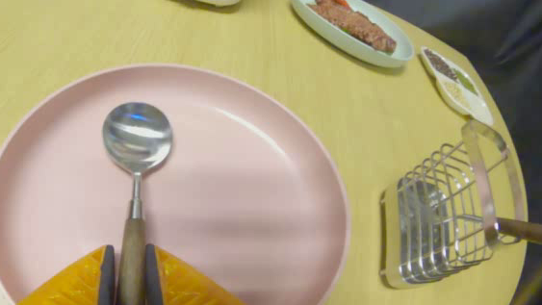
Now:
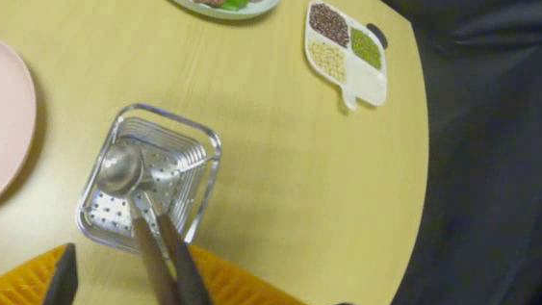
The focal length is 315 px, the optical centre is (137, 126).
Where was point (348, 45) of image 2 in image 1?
[458, 81]
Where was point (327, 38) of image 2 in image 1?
[446, 77]
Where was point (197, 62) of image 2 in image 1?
[392, 107]
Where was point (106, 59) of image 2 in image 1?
[329, 107]
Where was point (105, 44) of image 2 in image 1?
[319, 92]
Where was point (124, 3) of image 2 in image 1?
[308, 51]
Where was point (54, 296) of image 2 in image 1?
on the gripper
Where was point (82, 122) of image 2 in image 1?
[345, 179]
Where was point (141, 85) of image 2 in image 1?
[370, 132]
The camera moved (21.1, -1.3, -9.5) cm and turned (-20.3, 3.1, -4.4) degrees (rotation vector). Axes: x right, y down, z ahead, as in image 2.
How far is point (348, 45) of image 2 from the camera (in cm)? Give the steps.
Same point in image 1: (458, 81)
Lens distortion: too large to triangulate
Depth: about 38.9 cm
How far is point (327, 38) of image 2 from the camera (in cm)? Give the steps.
Same point in image 1: (446, 77)
Lens distortion: too large to triangulate
Depth: about 38.6 cm
